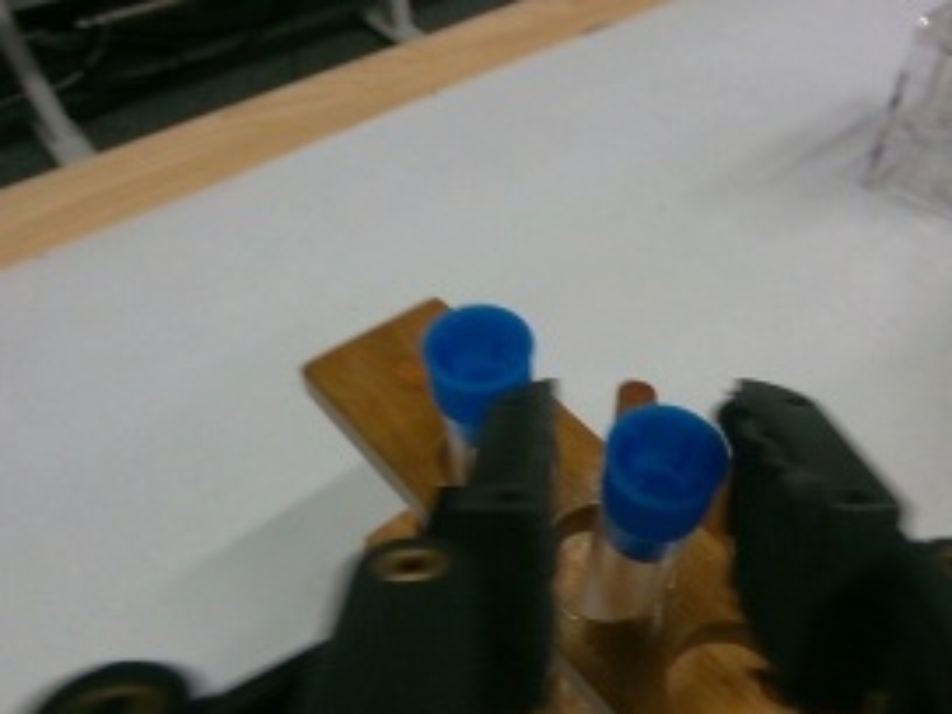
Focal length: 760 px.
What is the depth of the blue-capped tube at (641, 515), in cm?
8.8
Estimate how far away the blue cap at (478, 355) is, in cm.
10.2
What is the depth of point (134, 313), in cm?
29.1
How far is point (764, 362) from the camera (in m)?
0.280
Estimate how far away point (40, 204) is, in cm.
36.7
